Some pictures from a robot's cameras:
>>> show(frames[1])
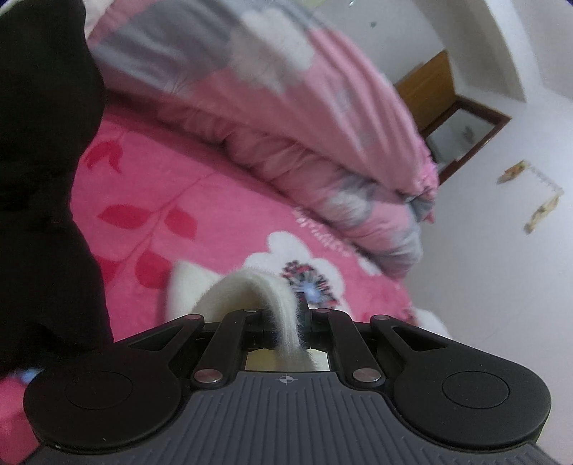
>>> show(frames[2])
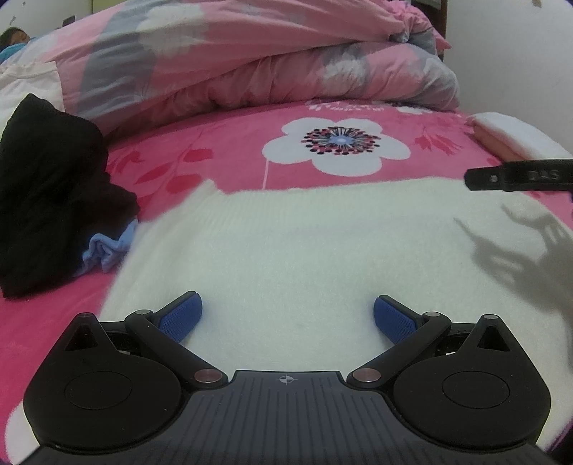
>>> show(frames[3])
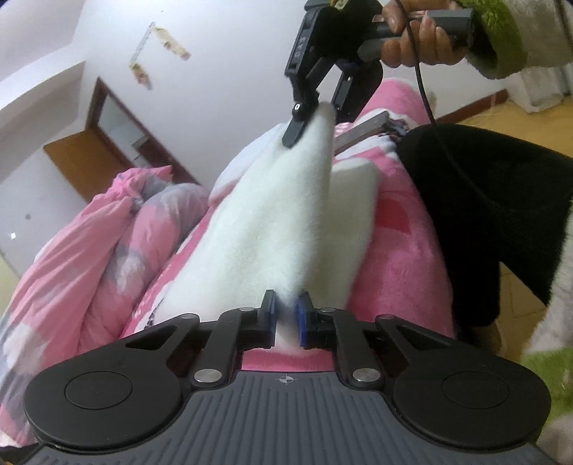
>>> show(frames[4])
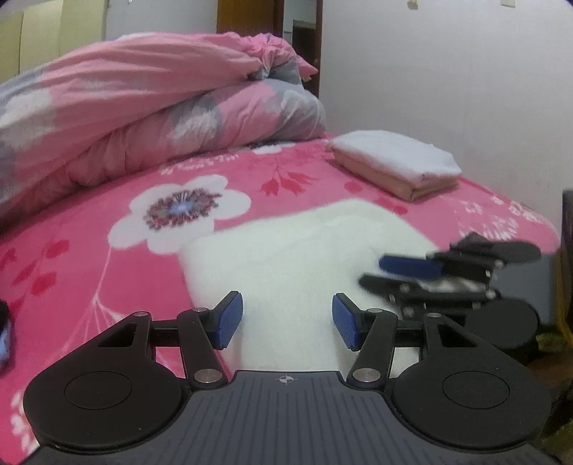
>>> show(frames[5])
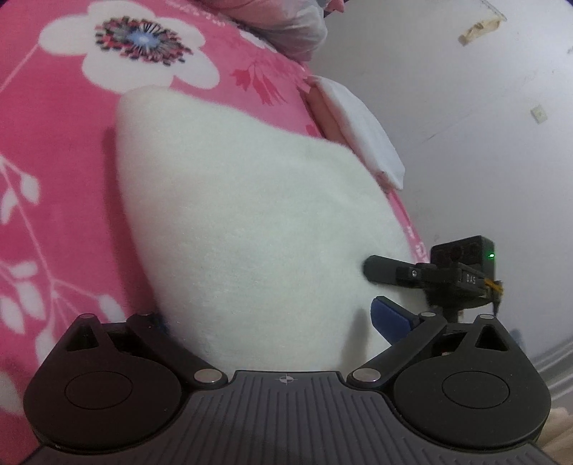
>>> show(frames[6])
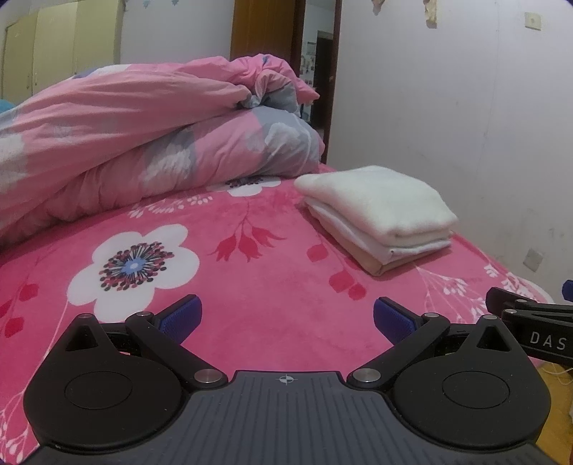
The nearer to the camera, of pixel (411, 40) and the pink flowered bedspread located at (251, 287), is the pink flowered bedspread located at (251, 287).
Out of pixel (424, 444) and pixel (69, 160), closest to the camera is pixel (424, 444).
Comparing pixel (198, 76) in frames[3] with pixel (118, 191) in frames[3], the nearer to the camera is pixel (118, 191) in frames[3].
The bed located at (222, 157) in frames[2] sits 14.7 inches from the camera.
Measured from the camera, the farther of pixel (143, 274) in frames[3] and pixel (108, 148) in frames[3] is pixel (108, 148) in frames[3].
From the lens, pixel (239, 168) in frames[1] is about 20.0 inches away.
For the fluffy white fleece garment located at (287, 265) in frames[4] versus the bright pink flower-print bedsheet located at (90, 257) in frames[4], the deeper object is the bright pink flower-print bedsheet.
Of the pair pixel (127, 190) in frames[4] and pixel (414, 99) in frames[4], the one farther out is pixel (414, 99) in frames[4].
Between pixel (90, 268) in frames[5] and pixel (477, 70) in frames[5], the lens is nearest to pixel (90, 268) in frames[5].
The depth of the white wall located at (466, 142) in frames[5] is 42.5 inches.
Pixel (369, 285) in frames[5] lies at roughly 7.2 inches from the camera.
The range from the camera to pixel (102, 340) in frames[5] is 2.6 inches.
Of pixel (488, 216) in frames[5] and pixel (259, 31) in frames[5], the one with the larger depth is pixel (488, 216) in frames[5].
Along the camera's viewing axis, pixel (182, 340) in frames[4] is 3.0 inches out.
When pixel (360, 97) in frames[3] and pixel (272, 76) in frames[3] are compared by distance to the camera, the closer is pixel (360, 97) in frames[3].
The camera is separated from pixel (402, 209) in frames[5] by 26.6 inches.
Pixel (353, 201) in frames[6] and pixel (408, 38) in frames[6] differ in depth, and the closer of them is pixel (353, 201) in frames[6].
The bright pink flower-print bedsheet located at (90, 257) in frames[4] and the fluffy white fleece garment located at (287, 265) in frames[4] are 11.5 inches apart.
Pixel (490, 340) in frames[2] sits 2.8 inches from the camera.
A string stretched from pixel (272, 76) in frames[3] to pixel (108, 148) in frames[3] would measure 82.5 inches.
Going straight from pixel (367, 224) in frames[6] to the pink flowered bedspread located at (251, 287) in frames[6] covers 7.9 inches.
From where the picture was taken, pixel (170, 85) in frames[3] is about 61.3 inches away.
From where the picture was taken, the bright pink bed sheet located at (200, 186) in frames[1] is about 15.0 inches away.
